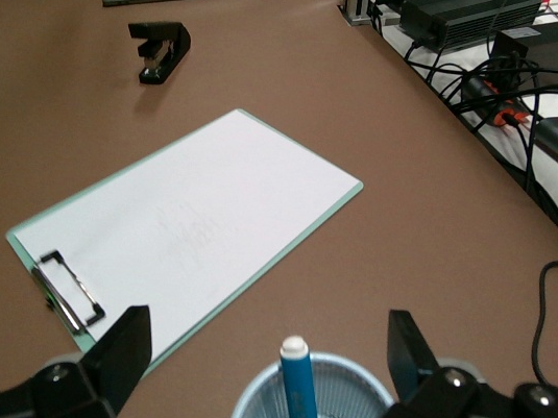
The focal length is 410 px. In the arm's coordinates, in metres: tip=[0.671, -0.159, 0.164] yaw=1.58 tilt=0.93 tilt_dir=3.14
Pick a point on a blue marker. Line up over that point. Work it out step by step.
Blue marker: at (297, 382)
Where the gripper would land: (279, 389)
Offset right in the image: about 0.010 m
Offset up in the image: about -0.002 m
Image right, in the arm's axes = (cos(yaw), sin(yaw)) = (cos(1.58), sin(1.58)) = (-0.009, 1.000)
Image up, in the arm's axes = (-sin(yaw), cos(yaw)) = (-1.000, -0.009)
Move = offset right * image right + offset up * image up = 0.010 * (-0.009, 1.000) + (-0.002) * (-1.000, -0.009) = (0.002, 0.010) m
Target = tip + move = (0.671, -0.159) + (0.002, 0.010) = (0.673, -0.149) m
Distance to move = sqrt(0.002^2 + 0.010^2) = 0.010 m
Already lined up (within 0.02 m)? 0.010 < 0.02, so yes
